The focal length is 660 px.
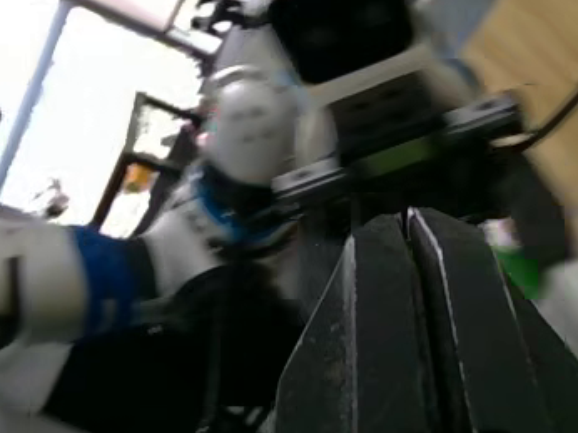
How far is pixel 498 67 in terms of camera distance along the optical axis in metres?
0.570

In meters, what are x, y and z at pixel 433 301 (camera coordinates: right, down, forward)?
(0.017, 0.010, 0.075)

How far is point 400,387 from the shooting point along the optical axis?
0.063 m

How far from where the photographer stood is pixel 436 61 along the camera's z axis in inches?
8.27

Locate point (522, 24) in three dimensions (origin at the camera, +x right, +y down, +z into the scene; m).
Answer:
(0.210, -0.173, 0.558)

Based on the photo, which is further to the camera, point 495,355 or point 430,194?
point 430,194

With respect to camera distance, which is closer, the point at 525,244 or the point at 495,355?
the point at 495,355

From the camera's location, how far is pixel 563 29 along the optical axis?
1.622 feet

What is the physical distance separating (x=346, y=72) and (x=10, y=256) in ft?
0.732

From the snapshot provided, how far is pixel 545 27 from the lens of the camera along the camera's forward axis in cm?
51.9

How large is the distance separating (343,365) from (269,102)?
10.47 inches

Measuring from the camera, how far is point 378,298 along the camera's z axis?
0.074 metres

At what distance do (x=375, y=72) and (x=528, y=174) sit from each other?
0.061m

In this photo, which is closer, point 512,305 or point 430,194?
point 512,305

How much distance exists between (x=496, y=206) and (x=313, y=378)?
157 mm

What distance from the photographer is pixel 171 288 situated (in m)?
0.389

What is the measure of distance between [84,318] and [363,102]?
226mm

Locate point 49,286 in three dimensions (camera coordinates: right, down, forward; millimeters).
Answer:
(-120, 35, 345)

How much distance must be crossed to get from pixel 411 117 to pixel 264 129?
0.465ft

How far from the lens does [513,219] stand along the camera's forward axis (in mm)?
206

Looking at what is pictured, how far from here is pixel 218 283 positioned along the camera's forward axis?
39.5 cm
